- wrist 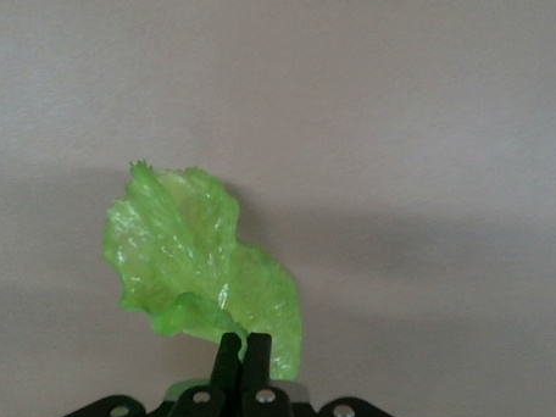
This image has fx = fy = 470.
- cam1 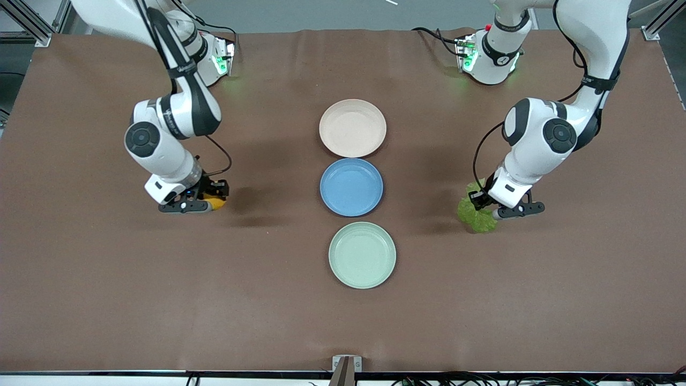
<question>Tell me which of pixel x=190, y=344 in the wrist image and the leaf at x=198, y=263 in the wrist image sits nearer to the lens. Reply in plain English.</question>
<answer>Of pixel x=190, y=344 in the wrist image and the leaf at x=198, y=263 in the wrist image, nearest the camera position is the leaf at x=198, y=263 in the wrist image.</answer>
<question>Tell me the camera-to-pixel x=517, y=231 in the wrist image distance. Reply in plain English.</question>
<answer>From where the picture was taken, pixel x=517, y=231 in the wrist image is about 26.8cm away.</answer>
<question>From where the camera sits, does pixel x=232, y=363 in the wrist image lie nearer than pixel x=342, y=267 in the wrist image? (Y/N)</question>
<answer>Y</answer>
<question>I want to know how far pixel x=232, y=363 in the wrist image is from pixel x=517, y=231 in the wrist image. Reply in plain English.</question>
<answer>From pixel x=232, y=363 in the wrist image to pixel x=517, y=231 in the wrist image it is 20.0cm.</answer>
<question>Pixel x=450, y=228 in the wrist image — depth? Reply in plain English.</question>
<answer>The distance from the camera to pixel x=450, y=228 in the wrist image is 26.3cm.</answer>
